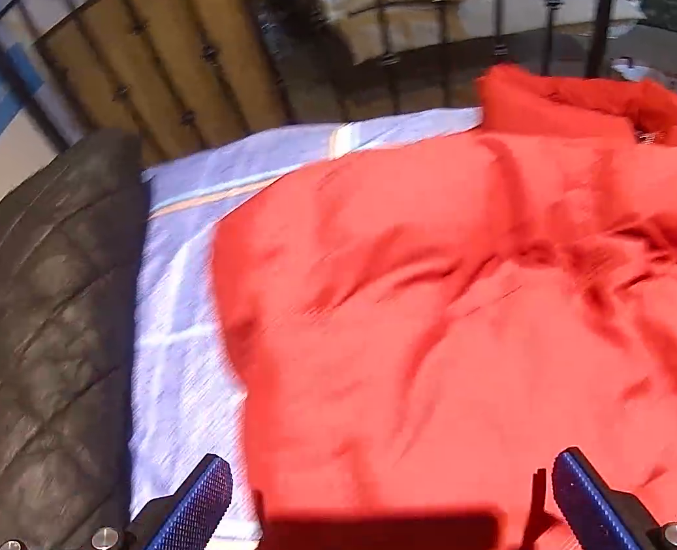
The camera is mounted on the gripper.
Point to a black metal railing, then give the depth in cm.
<383, 16>, 101.3 cm

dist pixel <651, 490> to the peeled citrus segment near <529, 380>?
peeled citrus segment not found

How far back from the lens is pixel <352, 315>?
21.1 cm

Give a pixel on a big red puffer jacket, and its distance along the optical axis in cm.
<492, 304>, 20.8 cm

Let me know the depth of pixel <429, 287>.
21.5 cm

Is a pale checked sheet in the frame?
yes

